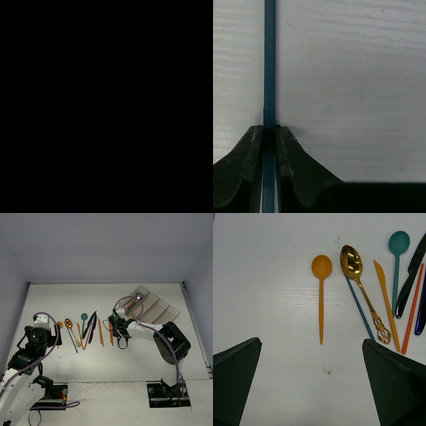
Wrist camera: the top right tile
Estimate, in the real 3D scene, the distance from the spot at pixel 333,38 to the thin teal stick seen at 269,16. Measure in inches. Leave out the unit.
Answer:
1.1
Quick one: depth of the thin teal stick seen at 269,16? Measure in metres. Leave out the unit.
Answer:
0.135
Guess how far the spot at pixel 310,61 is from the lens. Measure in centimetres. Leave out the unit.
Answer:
14.3
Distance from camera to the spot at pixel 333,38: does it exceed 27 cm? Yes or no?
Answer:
no
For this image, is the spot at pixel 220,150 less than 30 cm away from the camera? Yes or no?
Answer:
yes
